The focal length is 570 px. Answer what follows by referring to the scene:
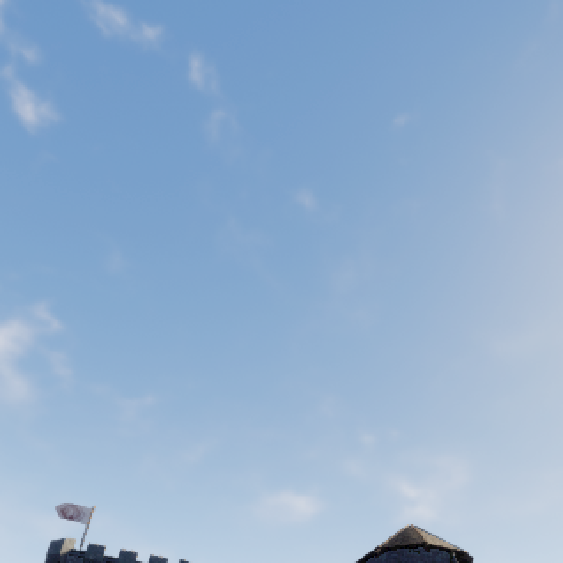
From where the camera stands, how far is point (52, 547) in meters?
43.1

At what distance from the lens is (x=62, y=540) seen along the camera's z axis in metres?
43.2

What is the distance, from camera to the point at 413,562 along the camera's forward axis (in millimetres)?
25381

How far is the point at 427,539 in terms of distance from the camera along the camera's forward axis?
26.7 m
